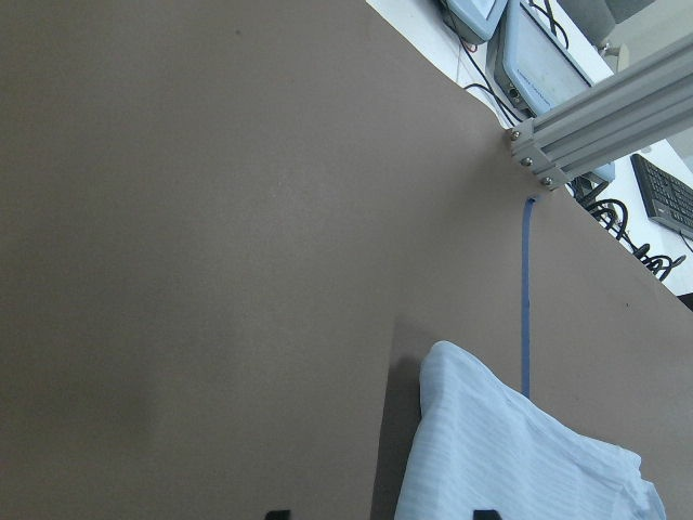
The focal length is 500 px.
which farther the point at x=373, y=412 vs the point at x=611, y=301: the point at x=611, y=301
which farther the point at x=381, y=44 vs the point at x=292, y=441: the point at x=381, y=44
which farther the point at x=623, y=360 vs the point at x=217, y=126: the point at x=623, y=360
the point at x=298, y=112 camera range: 296 mm
